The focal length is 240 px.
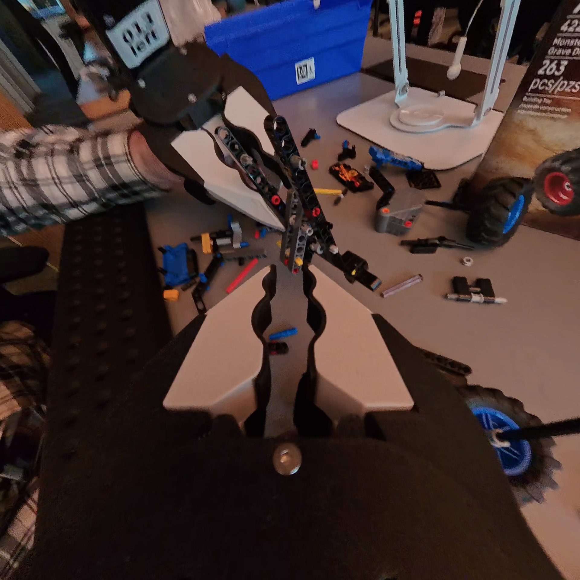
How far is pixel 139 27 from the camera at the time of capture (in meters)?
0.16

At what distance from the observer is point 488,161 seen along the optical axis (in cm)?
21.5

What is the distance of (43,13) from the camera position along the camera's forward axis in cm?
361.3

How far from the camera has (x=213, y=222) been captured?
0.30 m

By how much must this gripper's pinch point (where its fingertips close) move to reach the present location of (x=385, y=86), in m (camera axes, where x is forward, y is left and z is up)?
(0.308, -0.180, 0.370)

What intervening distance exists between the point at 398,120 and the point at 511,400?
0.39m

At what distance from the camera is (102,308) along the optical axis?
224 mm

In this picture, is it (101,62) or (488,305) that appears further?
(101,62)

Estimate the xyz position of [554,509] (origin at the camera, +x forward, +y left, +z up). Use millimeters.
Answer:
(128, -139, -115)

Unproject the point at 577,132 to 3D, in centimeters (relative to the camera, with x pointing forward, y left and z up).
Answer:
(17.2, -20.3, 11.1)

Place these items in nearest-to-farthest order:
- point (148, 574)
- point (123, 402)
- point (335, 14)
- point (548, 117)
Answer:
point (148, 574) < point (123, 402) < point (548, 117) < point (335, 14)

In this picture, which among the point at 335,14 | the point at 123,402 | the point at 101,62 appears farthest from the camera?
the point at 101,62

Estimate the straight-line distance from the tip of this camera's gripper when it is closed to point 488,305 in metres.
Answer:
0.17

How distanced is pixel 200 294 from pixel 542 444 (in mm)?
247

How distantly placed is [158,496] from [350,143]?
16.83 inches

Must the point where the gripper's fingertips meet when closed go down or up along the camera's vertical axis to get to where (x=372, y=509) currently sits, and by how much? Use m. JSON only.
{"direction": "down", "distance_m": 0.054}

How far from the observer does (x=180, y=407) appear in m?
0.06

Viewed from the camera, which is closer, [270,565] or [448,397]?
[270,565]

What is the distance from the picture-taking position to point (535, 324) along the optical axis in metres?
0.18

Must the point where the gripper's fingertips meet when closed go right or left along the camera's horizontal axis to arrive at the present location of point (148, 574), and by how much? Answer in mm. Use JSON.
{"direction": "left", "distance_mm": 22}

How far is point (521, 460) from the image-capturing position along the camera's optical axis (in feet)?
0.40

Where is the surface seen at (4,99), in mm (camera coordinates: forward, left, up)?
(533, 626, 416)

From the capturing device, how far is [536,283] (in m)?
0.20

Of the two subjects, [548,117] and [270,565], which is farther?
[548,117]

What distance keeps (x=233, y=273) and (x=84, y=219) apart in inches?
8.76

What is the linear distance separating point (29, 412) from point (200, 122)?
32.8cm

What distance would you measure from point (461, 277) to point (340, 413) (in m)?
0.19
